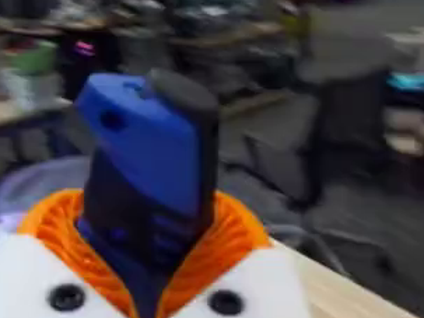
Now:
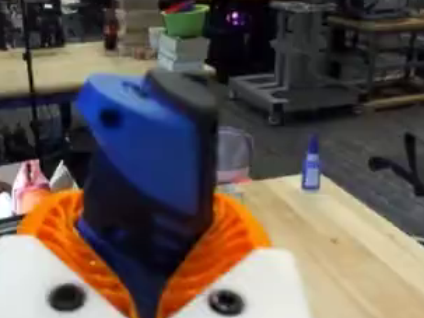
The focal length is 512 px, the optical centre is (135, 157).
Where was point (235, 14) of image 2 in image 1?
[83, 45]
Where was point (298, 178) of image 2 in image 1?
hidden
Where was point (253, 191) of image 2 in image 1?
hidden
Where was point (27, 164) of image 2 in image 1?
out of view
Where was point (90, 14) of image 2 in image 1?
out of view
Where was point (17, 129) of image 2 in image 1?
out of view
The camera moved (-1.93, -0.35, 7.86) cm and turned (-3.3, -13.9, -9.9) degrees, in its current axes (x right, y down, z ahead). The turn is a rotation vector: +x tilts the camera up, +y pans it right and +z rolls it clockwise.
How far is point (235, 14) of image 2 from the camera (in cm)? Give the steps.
In image 1: (83, 45)
Lens distortion: small
Corrected for the turn = (83, 45) rotated by (3.3, 13.9, 9.9) degrees = (231, 16)
Disparity in x = 231 − 235 = -4 px, too small to triangulate
Depth by eye ≈ 444.4 cm
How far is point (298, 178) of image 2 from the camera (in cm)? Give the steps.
In image 1: hidden, so can't triangulate
Depth by eye ≈ 105.5 cm
